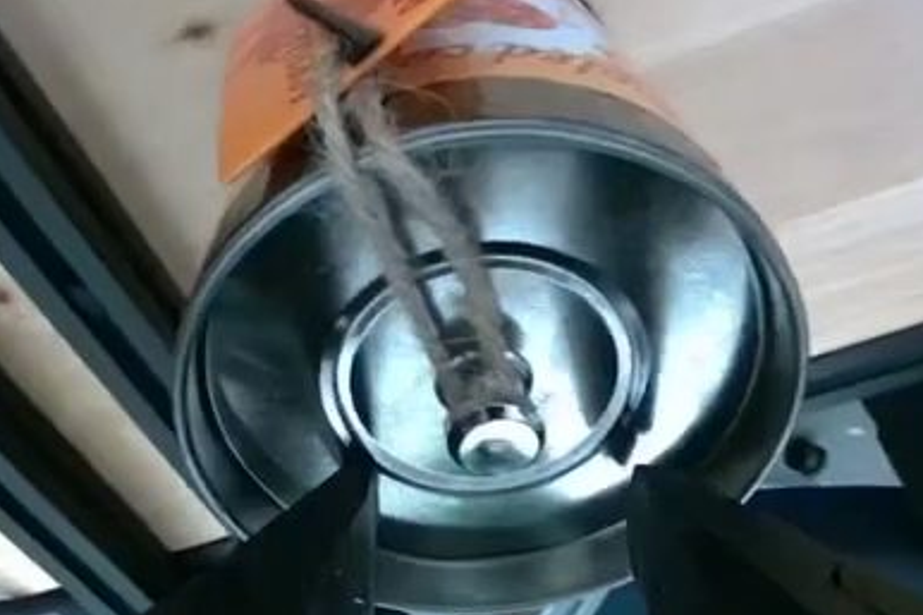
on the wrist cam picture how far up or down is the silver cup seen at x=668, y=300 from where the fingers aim up by 1.2 in
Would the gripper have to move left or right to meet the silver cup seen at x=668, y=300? right
